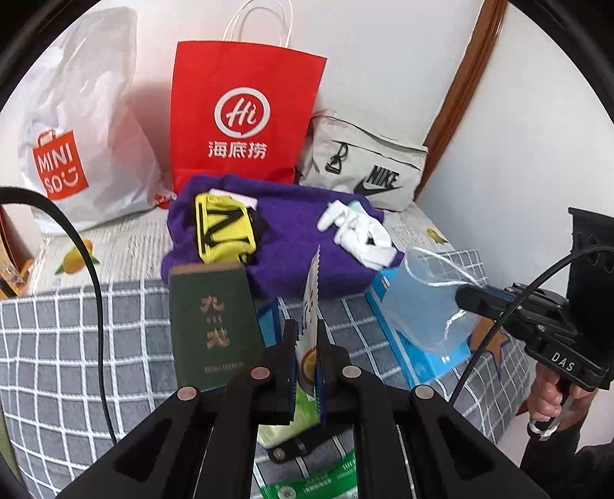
The point at (289,264) sits 32.6 cm from the camera.
From the lens, the point at (312,153) is about 42.1 cm away.
The depth of the point at (393,88) is 44.7 cm.
